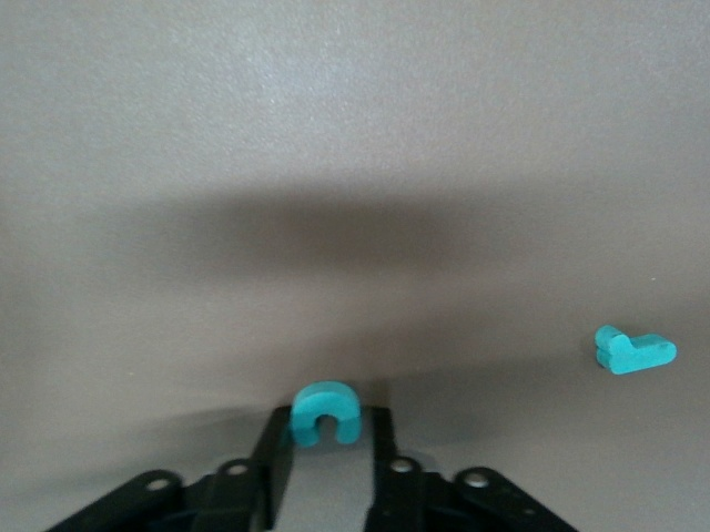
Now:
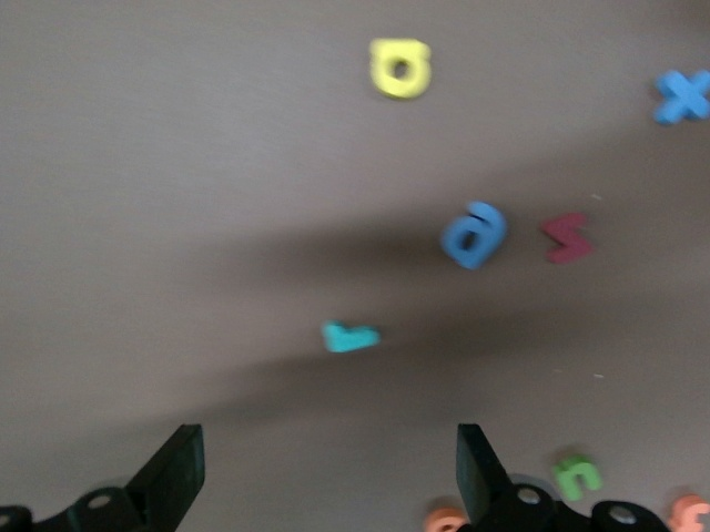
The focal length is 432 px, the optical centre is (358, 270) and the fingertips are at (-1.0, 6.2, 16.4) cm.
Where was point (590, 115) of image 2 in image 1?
out of view
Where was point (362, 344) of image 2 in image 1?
[651, 362]
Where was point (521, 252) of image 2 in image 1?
out of view
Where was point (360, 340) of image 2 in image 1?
[649, 357]
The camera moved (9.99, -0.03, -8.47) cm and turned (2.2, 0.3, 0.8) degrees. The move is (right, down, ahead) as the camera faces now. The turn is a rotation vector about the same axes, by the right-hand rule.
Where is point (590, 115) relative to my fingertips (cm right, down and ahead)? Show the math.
Same point in image 1: out of view, so can't triangulate
Estimated depth: about 22.8 cm
Right of the camera: about 12.4 cm
Down from the camera: about -8.3 cm
Offset = (right, down, depth) - fingertips = (12.4, -8.3, 22.8) - (-1.0, 6.2, 16.4) = (13.4, -14.5, 6.4) cm
Would the fingertips close on that exact spot? no
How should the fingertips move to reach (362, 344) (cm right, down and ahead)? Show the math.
Same point in image 1: (651, 362)
Lens distortion: small
Without the rotation = (651, 362) rotated by (-2.2, -0.3, -0.8) degrees = (652, 375)
Disparity in x = 652 - 362 = 290 px
Pixels from centre = 652 - 358 = 294 px
Depth = (focal length * move right - pixels from centre * move ahead) / disparity = (432 * 9.99 - 294 * (-8.47)) / 290 = (4315.68 - (-2490.18)) / 290 = 6805.86 / 290 = 23.5 cm
Right of the camera = (x - centre x) * depth / focal length = (362 - 358) * 23.5 / 432 = 0.2 cm
Down from the camera = (y - centre y) * depth / focal length = (344 - 270) * 23.5 / 432 = 4.0 cm
Offset = (right, down, depth) - fingertips = (0.2, 4.0, 23.5) - (-1.0, 6.2, 16.4) = (1.2, -2.2, 7.1) cm
Would the fingertips close on that exact spot? no
